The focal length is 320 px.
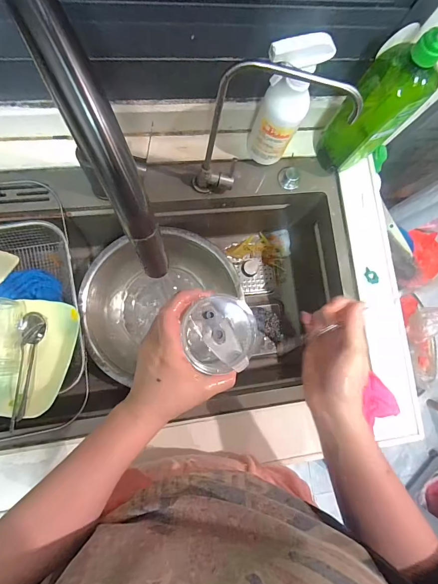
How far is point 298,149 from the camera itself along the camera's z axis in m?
0.632

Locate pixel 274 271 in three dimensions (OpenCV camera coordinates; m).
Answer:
(0.141, -0.052, 0.826)

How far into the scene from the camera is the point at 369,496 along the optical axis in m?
0.339

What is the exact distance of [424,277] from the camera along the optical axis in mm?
1461

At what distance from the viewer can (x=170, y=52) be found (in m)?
0.482

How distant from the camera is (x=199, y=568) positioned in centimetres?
23.8

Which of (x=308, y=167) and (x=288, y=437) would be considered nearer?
(x=288, y=437)

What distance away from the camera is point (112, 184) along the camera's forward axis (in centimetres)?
22.2

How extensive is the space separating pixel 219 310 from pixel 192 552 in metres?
0.215

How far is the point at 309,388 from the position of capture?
1.235ft

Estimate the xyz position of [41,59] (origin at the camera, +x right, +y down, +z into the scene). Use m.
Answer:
(-0.100, -0.131, 0.182)

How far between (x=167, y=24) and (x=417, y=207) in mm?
985

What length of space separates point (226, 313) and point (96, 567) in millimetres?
240

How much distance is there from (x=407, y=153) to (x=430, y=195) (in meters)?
0.234

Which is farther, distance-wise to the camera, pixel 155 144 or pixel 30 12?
pixel 155 144

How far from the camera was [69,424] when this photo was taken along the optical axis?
51.1cm

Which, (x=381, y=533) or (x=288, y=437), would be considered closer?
(x=381, y=533)

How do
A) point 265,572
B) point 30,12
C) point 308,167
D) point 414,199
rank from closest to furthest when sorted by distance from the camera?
point 30,12, point 265,572, point 308,167, point 414,199

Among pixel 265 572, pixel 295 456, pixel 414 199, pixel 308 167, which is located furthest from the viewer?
pixel 414 199

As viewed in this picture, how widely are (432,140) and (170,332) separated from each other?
1.235 m

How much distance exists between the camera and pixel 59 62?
18.3 cm

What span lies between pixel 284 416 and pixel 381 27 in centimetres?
61.2

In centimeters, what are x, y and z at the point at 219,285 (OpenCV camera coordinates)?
(0.1, -1.4, 72.7)
